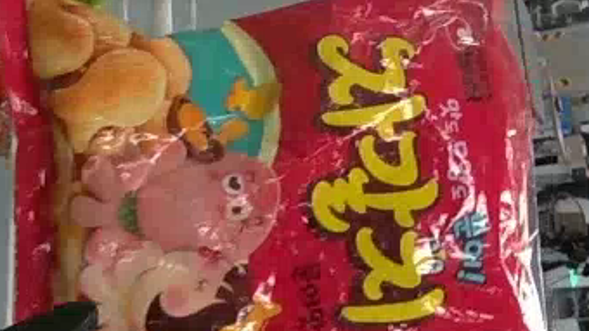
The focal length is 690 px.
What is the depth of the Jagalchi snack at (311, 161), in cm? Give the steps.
Real size ≈ 21.7 cm
Opposite edges: (18, 187), (527, 142)
Size in pixels = √((527 - 18)² + (187 - 142)²) = 511 px
Depth = focal length · real size / size in pixels = 690 · 21.7 / 511 = 29.3 cm
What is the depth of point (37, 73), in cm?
27.9
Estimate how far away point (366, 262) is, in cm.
28.1
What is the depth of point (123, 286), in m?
0.262
